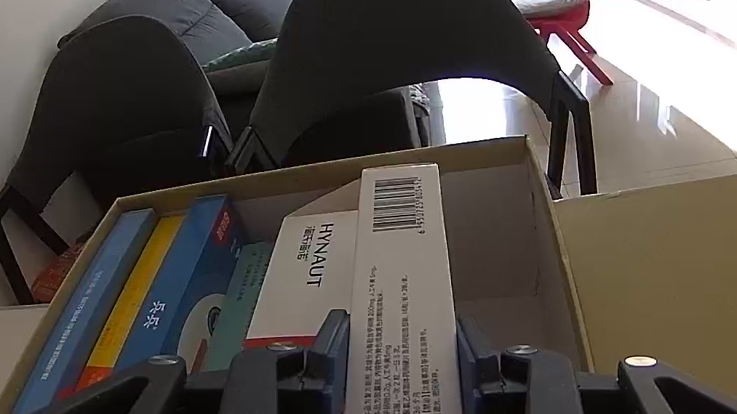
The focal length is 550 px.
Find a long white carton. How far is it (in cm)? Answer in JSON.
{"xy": [403, 398], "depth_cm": 11.2}
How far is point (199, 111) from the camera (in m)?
0.940
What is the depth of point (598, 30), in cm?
253.3
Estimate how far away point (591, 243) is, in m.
0.293
